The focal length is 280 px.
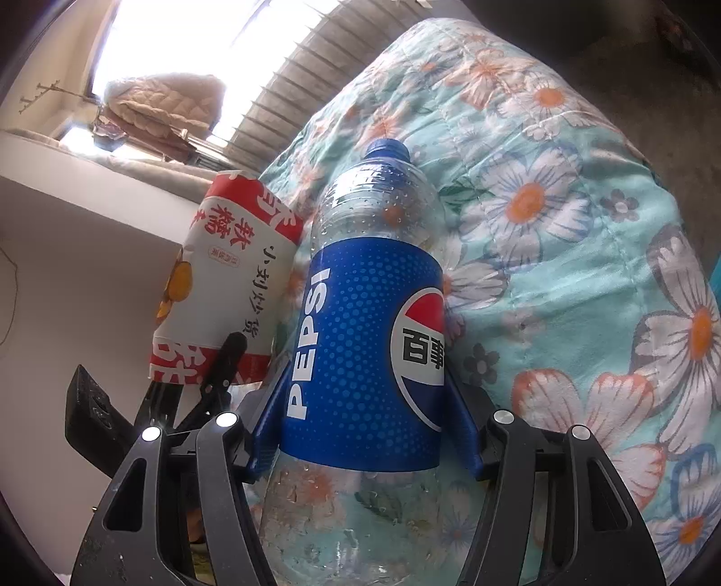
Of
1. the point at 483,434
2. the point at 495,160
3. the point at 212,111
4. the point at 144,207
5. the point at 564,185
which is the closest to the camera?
the point at 483,434

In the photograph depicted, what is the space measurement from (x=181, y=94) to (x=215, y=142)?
0.728 meters

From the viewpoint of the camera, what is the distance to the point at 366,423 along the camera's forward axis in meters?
0.083

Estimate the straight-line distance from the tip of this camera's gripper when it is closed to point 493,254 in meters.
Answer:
0.093

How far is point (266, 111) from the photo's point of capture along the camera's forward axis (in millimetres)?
1722

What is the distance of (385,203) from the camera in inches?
4.85

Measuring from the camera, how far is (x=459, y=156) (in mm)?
175

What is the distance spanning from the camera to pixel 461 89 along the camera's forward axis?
180 mm

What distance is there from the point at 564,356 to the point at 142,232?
1.339m

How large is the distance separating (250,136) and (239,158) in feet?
0.826

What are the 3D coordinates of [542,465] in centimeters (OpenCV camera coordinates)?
(5.7, 5.5, 6.4)

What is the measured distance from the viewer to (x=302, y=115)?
182.1 cm

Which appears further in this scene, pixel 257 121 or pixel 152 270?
pixel 257 121

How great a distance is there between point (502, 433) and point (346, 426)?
50 millimetres

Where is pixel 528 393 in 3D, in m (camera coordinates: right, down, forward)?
(0.074, 0.045, 0.107)

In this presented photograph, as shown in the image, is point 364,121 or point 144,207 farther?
point 144,207

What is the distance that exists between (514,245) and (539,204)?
0.093ft

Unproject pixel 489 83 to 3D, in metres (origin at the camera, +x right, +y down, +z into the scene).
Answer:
(0.099, -0.174, 0.160)

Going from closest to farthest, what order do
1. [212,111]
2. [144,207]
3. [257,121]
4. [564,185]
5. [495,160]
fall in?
[564,185]
[495,160]
[144,207]
[212,111]
[257,121]

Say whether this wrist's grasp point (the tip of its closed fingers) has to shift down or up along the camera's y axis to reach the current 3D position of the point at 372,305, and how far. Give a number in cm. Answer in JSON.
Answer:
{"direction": "up", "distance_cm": 3.3}

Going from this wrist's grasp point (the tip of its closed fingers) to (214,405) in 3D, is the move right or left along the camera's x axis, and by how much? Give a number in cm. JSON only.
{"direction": "left", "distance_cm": 12.3}

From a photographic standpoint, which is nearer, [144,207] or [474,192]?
[474,192]

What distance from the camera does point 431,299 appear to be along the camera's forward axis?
0.366 feet

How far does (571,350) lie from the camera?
9.9cm

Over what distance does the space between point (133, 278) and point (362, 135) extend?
1.367 meters

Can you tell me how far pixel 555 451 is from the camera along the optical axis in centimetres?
6.4

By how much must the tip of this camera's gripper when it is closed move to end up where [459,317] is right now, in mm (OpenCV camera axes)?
(49, -25, 16)
